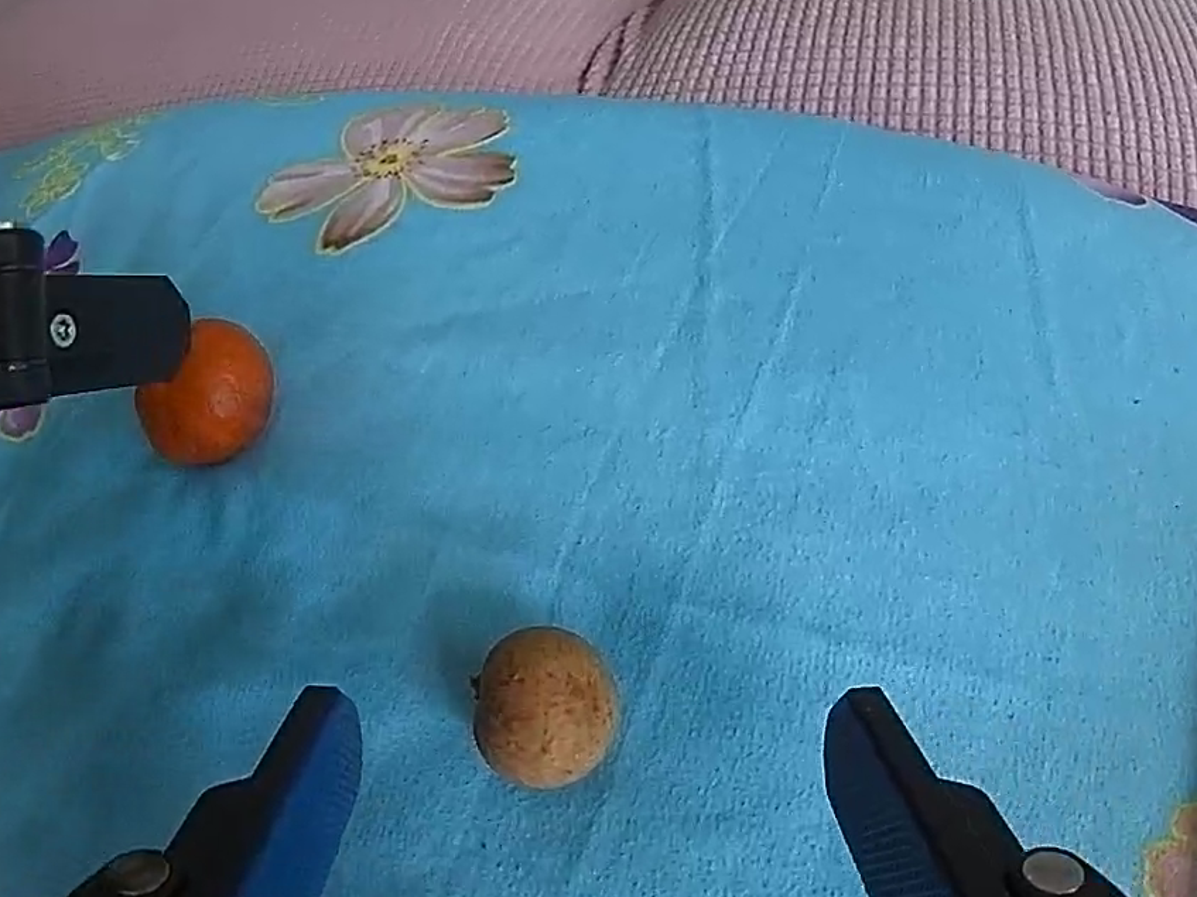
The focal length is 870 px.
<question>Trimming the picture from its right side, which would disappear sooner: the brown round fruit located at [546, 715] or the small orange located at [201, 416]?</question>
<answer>the brown round fruit</answer>
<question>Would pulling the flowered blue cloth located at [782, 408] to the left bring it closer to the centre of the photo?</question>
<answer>yes</answer>
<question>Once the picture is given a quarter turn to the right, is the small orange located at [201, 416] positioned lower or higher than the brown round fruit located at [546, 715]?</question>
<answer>higher</answer>
